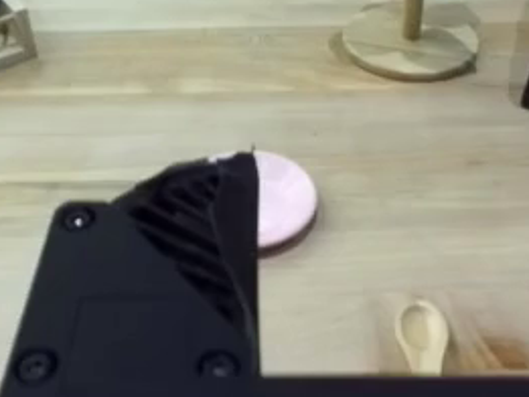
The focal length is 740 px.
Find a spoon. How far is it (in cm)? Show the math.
Position in the image: (420, 321)
Endpoints: (398, 338), (448, 338)
Size in the image = 448 − 398 = 50 px
Physical size ≈ 2.4 cm
Depth = focal length × physical size / size in the image = 740 × 2.4 / 50 = 35.5 cm
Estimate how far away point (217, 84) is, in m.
0.524
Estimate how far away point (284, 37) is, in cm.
57.5
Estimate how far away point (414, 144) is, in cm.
46.5
